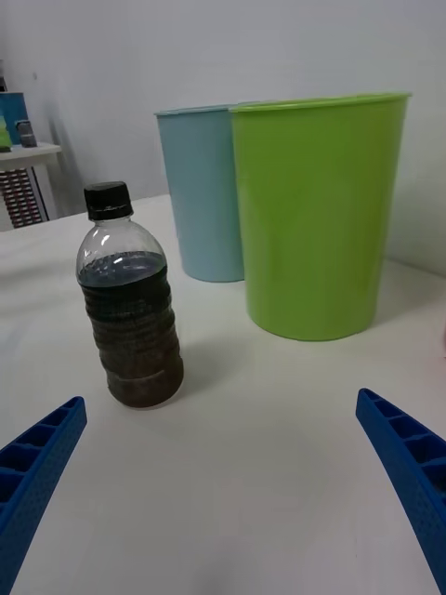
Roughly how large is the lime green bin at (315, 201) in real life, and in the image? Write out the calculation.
Physical size ≈ 22.6 cm
Edge pixels: (320, 98), (337, 338)
Size in the image = sqrt((337 - 320)^2 + (338 - 98)^2) = 241 px
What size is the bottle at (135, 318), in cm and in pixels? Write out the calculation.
Physical size ≈ 18.2 cm
Edge pixels: (97, 184), (159, 402)
Size in the image = sqrt((159 - 97)^2 + (402 - 184)^2) = 227 px
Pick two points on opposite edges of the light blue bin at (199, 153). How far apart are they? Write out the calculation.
Physical size ≈ 22.4 cm
Edge pixels: (192, 108), (211, 280)
Size in the image = sqrt((211 - 192)^2 + (280 - 108)^2) = 173 px
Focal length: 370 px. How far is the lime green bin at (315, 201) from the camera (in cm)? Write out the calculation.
Distance from the camera = focal length * physical size / size in the image = 370 * 22.6 / 241 = 34.7 cm
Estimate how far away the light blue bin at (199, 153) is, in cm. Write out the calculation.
Distance from the camera = focal length * physical size / size in the image = 370 * 22.4 / 173 = 47.9 cm
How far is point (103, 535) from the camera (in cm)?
22.4
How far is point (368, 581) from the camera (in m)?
0.192
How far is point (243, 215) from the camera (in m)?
0.379
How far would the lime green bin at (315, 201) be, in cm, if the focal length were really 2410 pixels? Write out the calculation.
Distance from the camera = focal length * physical size / size in the image = 2410 * 22.6 / 241 = 226.0 cm
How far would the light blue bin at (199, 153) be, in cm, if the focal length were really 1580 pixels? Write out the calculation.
Distance from the camera = focal length * physical size / size in the image = 1580 * 22.4 / 173 = 204.6 cm
